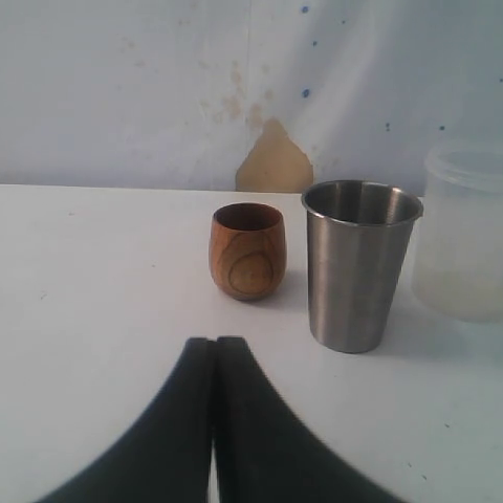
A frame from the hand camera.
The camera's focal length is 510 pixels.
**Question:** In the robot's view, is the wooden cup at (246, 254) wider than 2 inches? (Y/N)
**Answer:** Y

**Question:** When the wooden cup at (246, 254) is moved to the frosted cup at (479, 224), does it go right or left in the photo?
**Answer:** right

